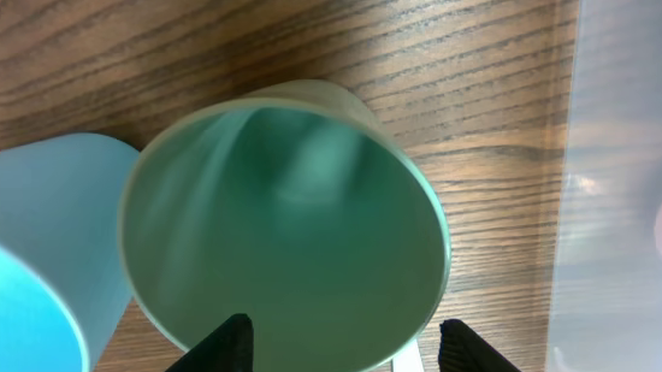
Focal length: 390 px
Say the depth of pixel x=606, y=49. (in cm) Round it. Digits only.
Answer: 14
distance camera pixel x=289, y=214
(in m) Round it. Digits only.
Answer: 0.16
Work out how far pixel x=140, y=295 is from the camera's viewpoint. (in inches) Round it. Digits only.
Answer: 4
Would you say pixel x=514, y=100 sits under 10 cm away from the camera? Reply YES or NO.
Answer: NO.
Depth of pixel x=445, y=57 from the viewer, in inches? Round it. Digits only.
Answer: 6
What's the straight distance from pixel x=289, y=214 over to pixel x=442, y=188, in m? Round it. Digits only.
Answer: 0.07
